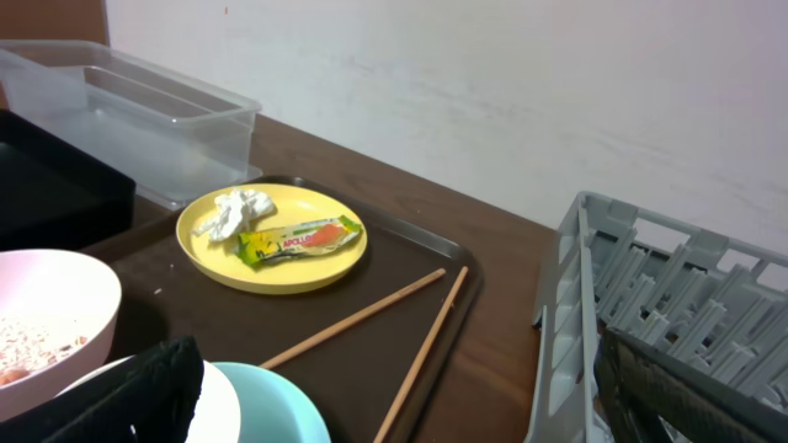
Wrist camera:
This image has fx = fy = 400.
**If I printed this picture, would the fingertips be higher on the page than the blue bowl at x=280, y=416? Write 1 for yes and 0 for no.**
1

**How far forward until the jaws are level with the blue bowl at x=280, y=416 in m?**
0.079 m

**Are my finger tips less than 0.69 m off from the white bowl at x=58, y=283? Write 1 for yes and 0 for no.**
1

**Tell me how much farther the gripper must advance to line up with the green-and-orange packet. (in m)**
0.302 m

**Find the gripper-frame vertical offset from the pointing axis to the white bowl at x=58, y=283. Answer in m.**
Down by 0.080 m

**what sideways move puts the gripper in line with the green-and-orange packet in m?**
Left by 0.086 m

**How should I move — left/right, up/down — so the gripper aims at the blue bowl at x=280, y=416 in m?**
Left by 0.060 m / down by 0.115 m

